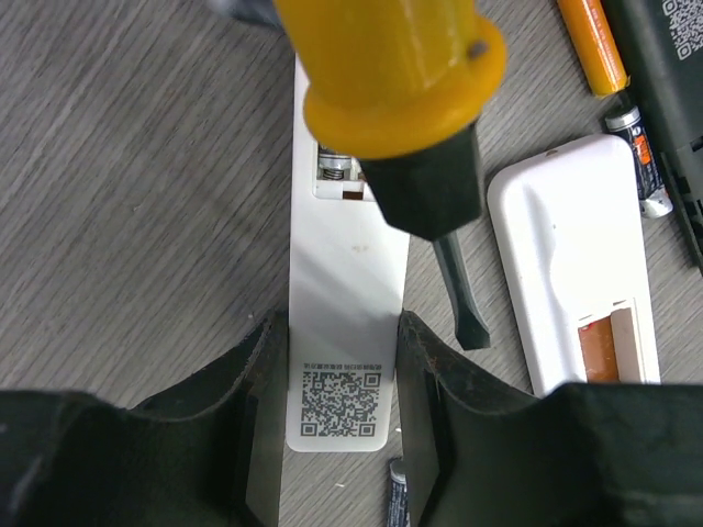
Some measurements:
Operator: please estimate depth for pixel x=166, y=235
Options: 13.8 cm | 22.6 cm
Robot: 13.8 cm
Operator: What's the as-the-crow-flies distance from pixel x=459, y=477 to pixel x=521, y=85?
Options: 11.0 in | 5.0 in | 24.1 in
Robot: 5.0 in
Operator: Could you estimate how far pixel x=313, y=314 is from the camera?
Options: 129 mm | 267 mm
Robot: 129 mm
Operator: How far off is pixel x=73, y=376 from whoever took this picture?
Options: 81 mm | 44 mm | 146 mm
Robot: 146 mm
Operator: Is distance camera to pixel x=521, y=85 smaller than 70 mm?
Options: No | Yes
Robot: No
